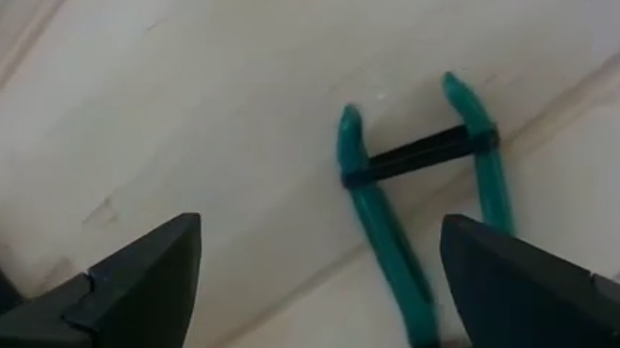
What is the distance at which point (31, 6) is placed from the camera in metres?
0.172

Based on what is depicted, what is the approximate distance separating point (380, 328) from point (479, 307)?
9.0 cm

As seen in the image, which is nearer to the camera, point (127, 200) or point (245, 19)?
point (245, 19)

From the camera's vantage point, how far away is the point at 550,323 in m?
0.073

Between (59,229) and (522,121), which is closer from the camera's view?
(522,121)

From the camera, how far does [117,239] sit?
189 millimetres

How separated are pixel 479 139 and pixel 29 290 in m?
0.195

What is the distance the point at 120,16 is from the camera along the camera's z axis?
0.167 metres

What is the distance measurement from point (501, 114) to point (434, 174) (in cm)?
2.8

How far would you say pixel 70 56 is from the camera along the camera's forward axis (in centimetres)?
17.4

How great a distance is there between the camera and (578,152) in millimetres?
151

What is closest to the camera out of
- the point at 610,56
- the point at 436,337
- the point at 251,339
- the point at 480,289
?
the point at 480,289

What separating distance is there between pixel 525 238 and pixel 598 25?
0.069 m

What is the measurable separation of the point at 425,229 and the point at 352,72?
0.059 metres

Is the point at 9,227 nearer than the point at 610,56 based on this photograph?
No

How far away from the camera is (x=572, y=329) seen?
6.9 centimetres

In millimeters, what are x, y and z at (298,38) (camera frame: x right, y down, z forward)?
(-4, -46, 158)

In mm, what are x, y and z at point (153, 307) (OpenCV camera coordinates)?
(-26, 22, 77)

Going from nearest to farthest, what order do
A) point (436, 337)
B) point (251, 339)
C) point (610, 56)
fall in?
1. point (610, 56)
2. point (436, 337)
3. point (251, 339)

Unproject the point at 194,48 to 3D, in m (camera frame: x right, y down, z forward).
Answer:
(-0.042, -0.045, 0.165)

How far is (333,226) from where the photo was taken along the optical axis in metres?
0.172

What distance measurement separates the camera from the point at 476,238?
0.308ft

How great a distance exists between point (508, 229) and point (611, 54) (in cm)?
6.0
